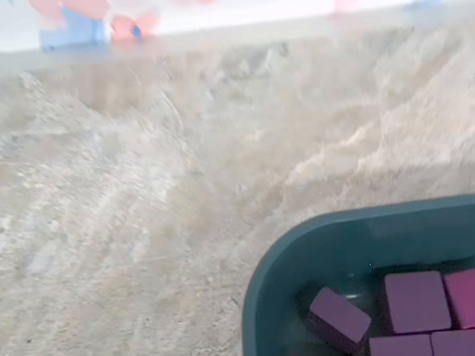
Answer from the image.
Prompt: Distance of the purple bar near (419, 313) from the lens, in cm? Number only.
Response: 24.0

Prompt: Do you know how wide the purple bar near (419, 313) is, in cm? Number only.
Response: 3.0

